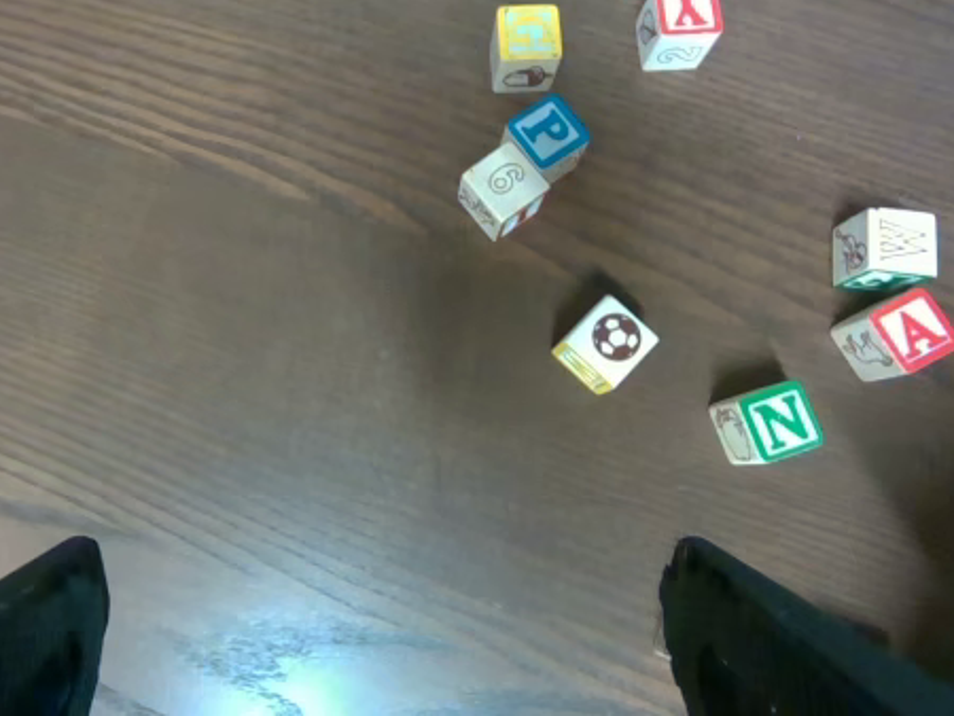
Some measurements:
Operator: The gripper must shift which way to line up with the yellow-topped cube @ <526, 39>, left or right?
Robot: Right.
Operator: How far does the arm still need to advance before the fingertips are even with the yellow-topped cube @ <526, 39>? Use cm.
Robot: 29.5 centimetres.
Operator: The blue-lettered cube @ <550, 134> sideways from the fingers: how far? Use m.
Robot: 0.082 metres to the right.
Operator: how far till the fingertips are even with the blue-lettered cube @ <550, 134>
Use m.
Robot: 0.263 metres.
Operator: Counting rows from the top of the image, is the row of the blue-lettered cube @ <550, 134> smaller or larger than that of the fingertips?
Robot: Smaller.
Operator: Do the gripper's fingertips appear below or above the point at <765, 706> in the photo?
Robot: Above.
